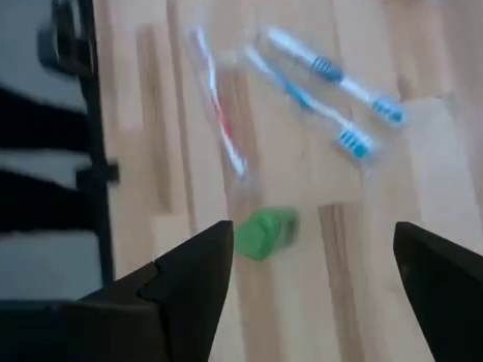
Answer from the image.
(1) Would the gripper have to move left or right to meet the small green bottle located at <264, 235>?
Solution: left
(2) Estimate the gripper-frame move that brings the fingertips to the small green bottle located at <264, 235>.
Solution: left by 2.4 centimeters, down by 6.3 centimeters, forward by 10.8 centimeters
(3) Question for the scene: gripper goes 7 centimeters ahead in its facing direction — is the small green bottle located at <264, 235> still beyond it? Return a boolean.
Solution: true
